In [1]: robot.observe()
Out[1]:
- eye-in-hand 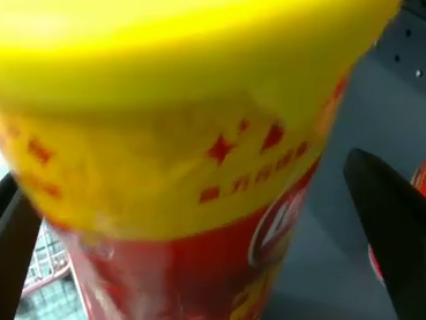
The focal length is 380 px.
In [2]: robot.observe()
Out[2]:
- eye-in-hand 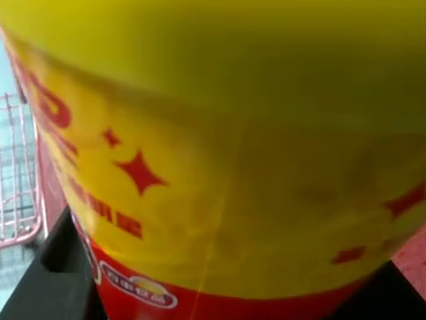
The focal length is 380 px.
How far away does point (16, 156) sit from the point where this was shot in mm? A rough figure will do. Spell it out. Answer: One thousand two hundred sixty-five millimetres
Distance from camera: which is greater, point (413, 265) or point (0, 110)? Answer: Point (0, 110)
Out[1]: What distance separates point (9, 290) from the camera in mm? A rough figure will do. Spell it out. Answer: Eighty-five millimetres
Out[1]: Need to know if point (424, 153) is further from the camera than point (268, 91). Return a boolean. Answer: True
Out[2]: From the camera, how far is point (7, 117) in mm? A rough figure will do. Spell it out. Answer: One thousand three hundred fifty-eight millimetres
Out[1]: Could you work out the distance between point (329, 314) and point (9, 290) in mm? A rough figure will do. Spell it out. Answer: One hundred eighty-one millimetres
